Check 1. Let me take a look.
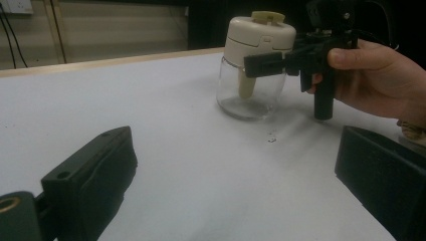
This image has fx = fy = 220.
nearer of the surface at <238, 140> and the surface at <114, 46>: the surface at <238, 140>
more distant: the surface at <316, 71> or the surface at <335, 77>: the surface at <335, 77>
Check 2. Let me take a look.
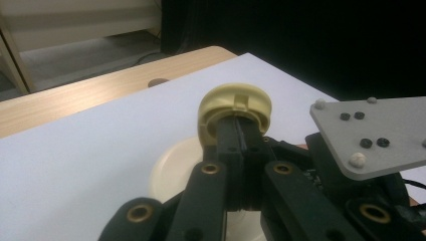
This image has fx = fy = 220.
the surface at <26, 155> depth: 23.6 cm
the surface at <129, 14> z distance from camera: 141.6 cm
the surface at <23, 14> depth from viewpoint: 105.4 cm
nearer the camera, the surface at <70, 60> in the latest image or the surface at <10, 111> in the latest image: the surface at <10, 111> in the latest image
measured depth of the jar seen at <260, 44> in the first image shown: 23.0 cm
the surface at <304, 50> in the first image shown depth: 21.9 cm
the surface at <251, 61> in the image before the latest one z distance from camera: 22.6 cm
